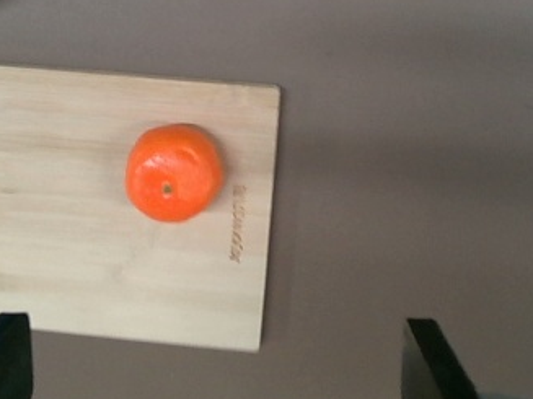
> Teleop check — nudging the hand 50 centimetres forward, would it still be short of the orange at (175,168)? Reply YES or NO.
NO
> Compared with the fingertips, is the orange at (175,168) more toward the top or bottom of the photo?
The orange at (175,168) is nearer the top of the photo than the fingertips.
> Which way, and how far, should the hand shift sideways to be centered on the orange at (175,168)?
Close to 5.1 centimetres to the left.
